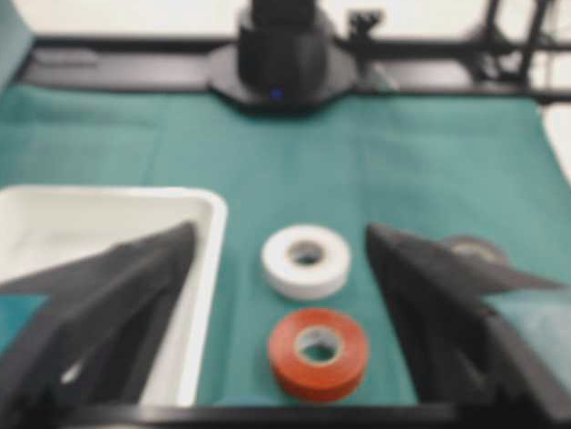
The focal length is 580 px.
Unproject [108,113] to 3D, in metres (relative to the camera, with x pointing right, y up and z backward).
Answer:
(-0.226, 0.129, -0.732)

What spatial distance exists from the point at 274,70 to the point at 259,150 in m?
0.12

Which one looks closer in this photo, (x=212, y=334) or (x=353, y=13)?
(x=212, y=334)

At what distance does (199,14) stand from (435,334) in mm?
1142

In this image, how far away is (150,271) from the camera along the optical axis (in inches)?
4.89

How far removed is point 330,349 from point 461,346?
0.35 metres

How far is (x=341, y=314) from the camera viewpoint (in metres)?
0.46

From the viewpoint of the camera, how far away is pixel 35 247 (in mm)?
533

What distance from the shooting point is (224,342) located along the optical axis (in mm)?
455

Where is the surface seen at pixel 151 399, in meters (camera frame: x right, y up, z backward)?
(-0.097, -0.133, -0.414)

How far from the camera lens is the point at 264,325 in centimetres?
47.0

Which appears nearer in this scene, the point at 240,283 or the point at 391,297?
the point at 391,297

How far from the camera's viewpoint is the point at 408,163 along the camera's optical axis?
657mm

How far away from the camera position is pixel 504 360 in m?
0.09

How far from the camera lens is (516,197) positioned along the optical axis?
612 mm

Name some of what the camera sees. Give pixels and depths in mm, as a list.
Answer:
- white roll (307, 259): 524 mm

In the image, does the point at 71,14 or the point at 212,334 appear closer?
the point at 212,334

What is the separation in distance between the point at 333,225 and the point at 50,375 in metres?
0.49
